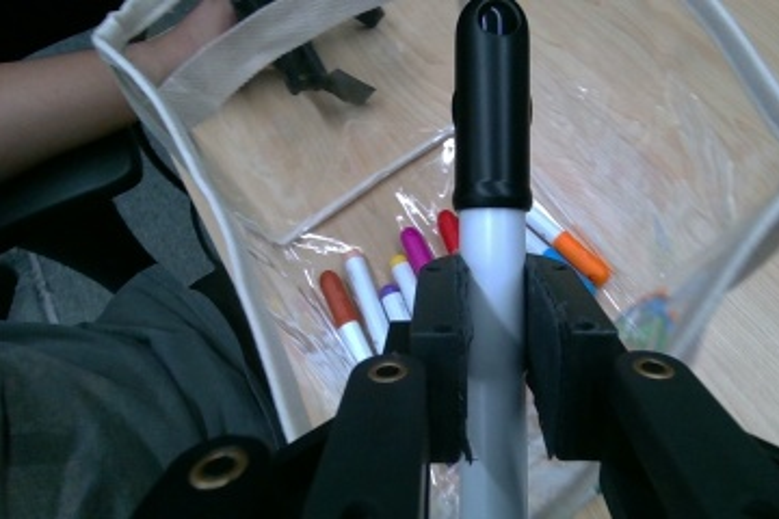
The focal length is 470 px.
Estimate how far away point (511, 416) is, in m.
0.10
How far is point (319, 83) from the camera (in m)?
0.38
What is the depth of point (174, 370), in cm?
35.8
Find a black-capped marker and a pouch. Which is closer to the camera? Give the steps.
Black-capped marker: at (492, 130), depth ~ 10.0 cm
Pouch: at (213, 59), depth ~ 23.7 cm
Compare the depths: 10.0 < 23.7
Closer to the camera: black-capped marker
